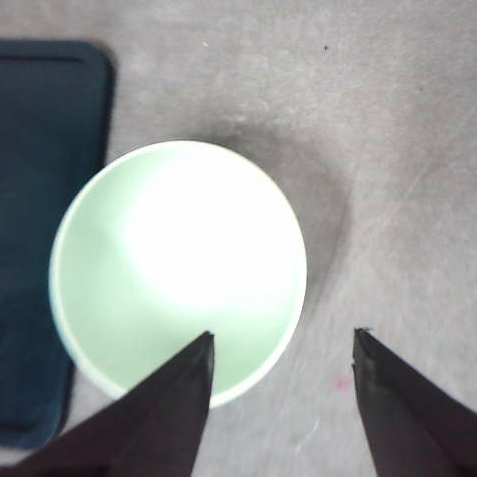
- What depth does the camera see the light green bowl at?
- 11.4 in
